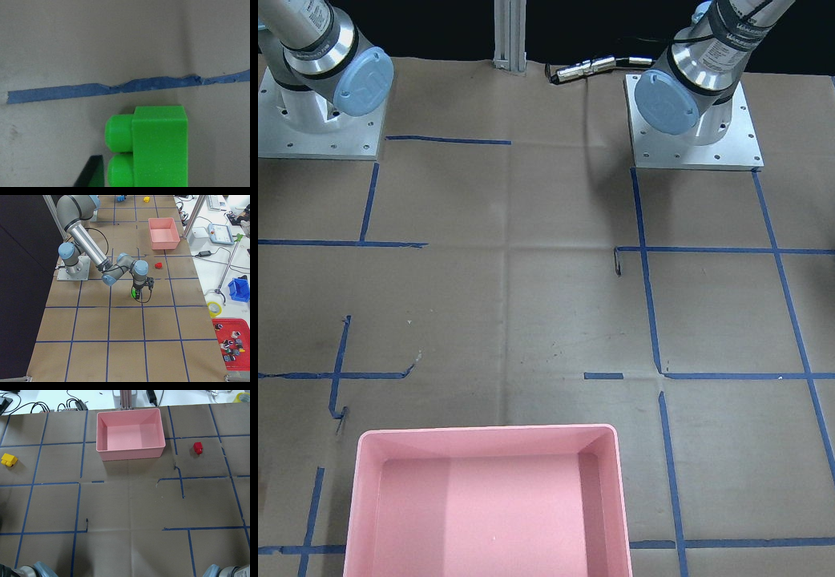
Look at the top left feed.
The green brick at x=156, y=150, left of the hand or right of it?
left
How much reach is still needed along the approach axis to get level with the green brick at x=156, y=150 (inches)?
0.3
